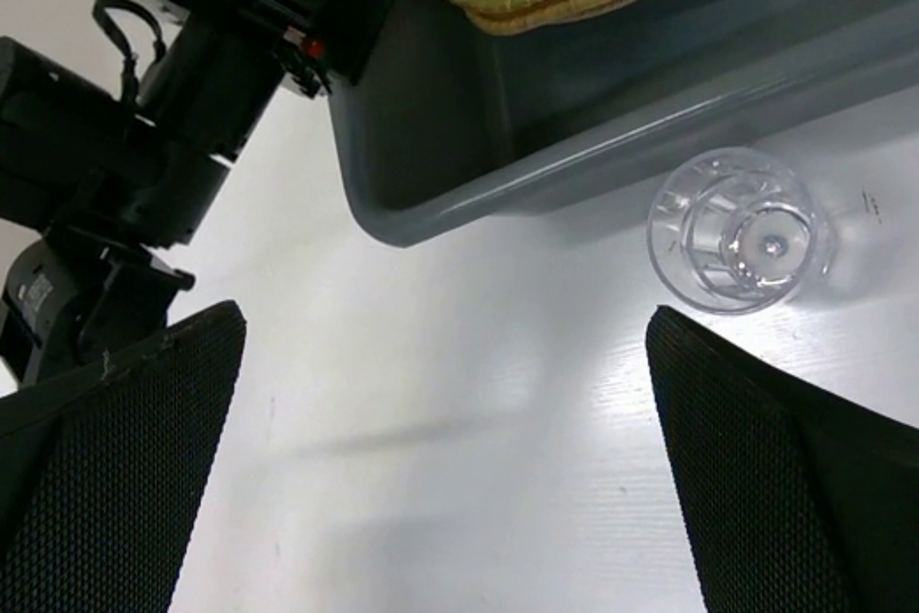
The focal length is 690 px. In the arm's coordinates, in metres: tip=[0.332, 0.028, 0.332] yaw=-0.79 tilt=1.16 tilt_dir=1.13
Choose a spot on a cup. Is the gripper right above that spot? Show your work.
Cup: pixel (736, 236)
Spot straight below the gripper: (811, 336)
Error right in the image ≈ -0.038 m
Error up in the image ≈ 0.060 m
Image right, in the arm's axes = (cos(yaw), sin(yaw)) = (cos(-0.79), sin(-0.79)) = (0.704, -0.710)
Image up, in the arm's axes = (-sin(yaw), cos(yaw)) = (0.710, 0.704)
Move = error right * image right + error up * image up = -0.038 * (0.704, -0.710) + 0.060 * (0.710, 0.704) = (0.016, 0.069) m
New position = tip + move = (0.332, 0.028) + (0.016, 0.069) = (0.348, 0.097) m
Distance to move = sqrt(0.016^2 + 0.069^2) = 0.071 m
Lined up (within 0.02 m)? 0.071 >= 0.02, so no
